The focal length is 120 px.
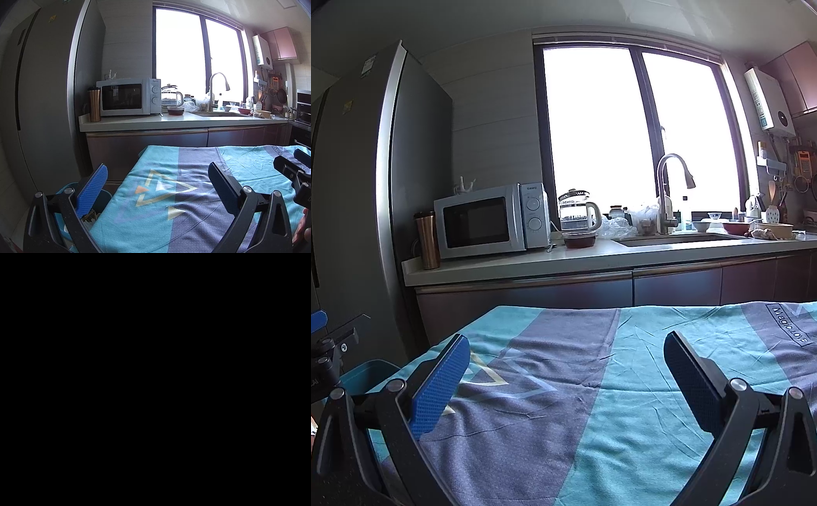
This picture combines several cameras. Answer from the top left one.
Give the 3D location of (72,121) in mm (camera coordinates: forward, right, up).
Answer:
(548, -431, 29)

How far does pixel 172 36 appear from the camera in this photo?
1198 millimetres

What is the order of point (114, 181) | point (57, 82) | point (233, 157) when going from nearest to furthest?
point (233, 157), point (57, 82), point (114, 181)

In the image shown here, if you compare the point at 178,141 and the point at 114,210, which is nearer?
the point at 114,210

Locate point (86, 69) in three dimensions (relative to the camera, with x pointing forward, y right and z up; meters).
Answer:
(0.681, -0.465, 0.383)

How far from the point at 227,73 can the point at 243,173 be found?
158.2cm

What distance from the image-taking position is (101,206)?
0.313 m

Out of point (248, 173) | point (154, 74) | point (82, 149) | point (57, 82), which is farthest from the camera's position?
point (154, 74)

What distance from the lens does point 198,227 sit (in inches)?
6.01

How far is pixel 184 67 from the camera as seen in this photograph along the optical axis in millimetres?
1301

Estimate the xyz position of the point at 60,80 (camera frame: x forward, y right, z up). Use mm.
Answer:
(453, -477, 229)

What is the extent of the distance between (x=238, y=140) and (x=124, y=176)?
83.1 centimetres

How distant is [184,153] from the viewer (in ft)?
1.512

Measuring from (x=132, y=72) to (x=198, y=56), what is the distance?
83.2cm

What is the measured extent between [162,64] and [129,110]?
2.564 ft

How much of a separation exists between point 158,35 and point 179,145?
1.265 metres

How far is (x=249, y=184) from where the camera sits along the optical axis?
9.31 inches

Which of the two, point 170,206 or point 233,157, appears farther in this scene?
point 233,157

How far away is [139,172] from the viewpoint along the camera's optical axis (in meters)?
0.336

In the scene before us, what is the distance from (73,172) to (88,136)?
23.4 centimetres

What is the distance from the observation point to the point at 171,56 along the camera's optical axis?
125.5 cm

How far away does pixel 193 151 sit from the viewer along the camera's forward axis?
0.472m

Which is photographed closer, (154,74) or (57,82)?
(57,82)
